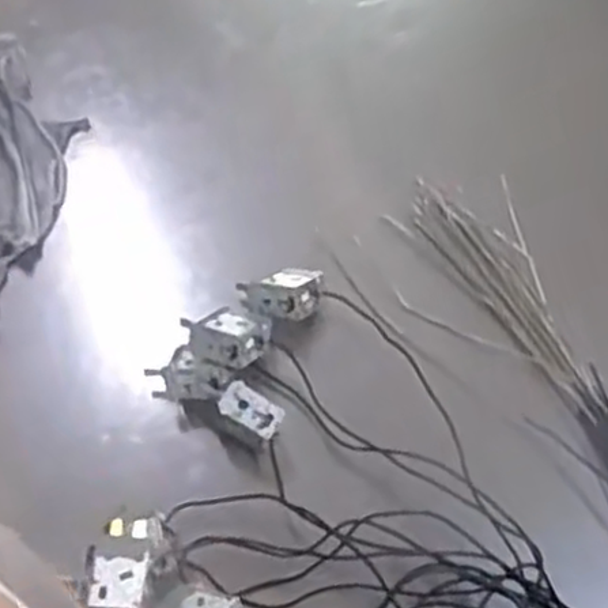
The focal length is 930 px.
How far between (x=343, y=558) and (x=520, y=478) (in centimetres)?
15.2

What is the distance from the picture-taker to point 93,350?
2.138ft

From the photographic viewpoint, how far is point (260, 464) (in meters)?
0.63

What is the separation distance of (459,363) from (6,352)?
31.8cm

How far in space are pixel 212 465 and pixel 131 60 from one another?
32.1 cm

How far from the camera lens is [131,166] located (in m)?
0.70

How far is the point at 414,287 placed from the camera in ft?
2.22

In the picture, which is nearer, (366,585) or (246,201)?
(366,585)

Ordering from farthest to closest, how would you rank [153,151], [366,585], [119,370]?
[153,151]
[119,370]
[366,585]

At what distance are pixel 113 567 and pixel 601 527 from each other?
1.089 ft

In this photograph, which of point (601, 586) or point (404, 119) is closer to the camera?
point (601, 586)

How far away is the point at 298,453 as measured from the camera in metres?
0.63

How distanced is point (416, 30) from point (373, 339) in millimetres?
262

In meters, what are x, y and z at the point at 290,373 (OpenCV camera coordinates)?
(-0.010, 0.051, 0.677)

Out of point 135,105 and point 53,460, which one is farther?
point 135,105

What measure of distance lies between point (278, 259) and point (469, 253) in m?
0.14

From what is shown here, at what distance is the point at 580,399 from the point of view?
0.64 metres

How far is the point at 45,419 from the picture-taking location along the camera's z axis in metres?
0.62

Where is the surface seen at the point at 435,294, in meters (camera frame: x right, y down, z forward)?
(0.095, -0.006, 0.673)

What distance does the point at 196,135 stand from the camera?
710mm

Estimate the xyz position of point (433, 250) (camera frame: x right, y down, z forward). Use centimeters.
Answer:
(9.5, -3.8, 69.4)

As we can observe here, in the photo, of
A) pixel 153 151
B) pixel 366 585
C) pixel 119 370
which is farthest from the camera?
pixel 153 151

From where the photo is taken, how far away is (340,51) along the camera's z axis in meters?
0.76
